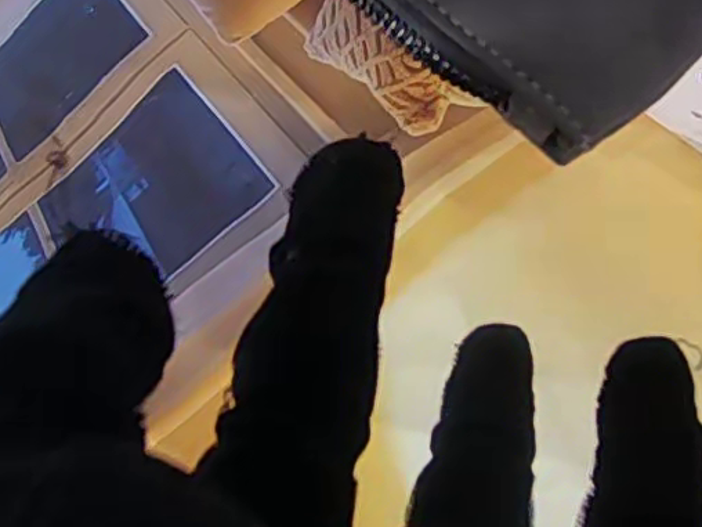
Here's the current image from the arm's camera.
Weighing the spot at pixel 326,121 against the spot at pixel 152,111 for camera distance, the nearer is the spot at pixel 326,121.
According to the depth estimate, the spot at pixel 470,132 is 633 millimetres from the camera.
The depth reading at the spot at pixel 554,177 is 588 millimetres.
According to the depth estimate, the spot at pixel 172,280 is 689 millimetres from the camera.
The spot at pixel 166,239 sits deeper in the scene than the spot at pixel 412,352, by 150 millimetres.
